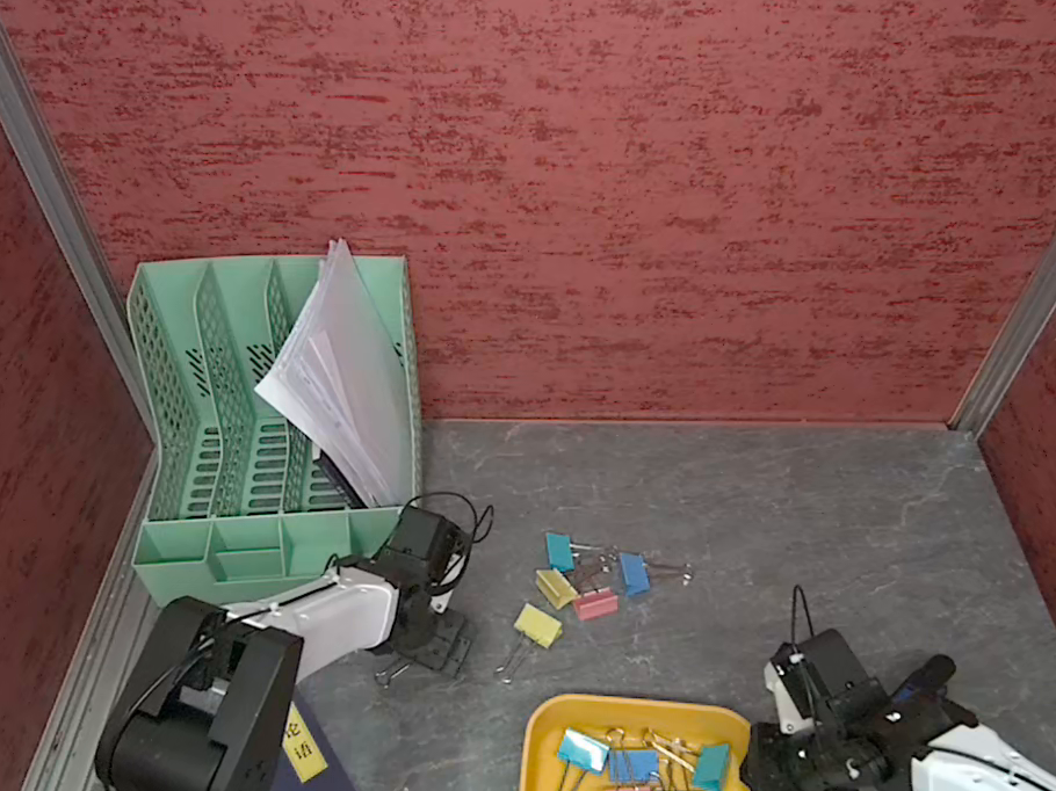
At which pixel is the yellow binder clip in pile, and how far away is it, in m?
(551, 585), 1.034 m
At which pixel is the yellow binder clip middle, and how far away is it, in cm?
(535, 625), 100.5 cm
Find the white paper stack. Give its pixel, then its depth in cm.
(344, 378), 96.1 cm
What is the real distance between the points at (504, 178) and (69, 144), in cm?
48.9
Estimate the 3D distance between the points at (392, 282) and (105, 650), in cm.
57.4
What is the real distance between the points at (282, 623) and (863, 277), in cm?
86.8
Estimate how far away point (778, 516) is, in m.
1.134
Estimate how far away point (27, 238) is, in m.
0.939
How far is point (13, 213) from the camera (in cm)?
91.7
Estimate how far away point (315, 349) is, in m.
0.920
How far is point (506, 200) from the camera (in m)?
0.985
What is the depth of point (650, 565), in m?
1.079
